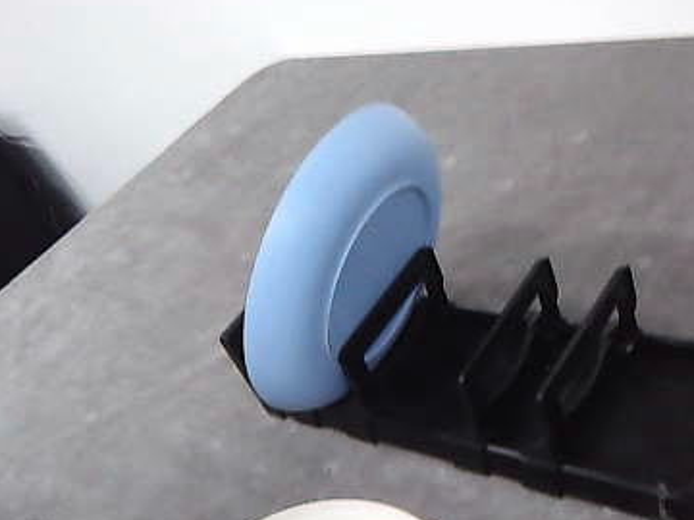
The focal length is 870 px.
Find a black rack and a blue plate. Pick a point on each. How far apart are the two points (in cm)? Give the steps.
Black rack: at (600, 411), depth ~ 50.1 cm
Blue plate: at (357, 210), depth ~ 47.6 cm
Gap across the image ~ 17.9 cm
Depth gap = 50.1 - 47.6 = 2.5 cm
Total distance = sqrt(gap across the image**2 + depth gap**2) = sqrt(17.9**2 + 2.5**2) = 18.1 cm
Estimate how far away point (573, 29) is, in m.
0.84
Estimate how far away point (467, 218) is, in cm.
70.4
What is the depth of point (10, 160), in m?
1.76
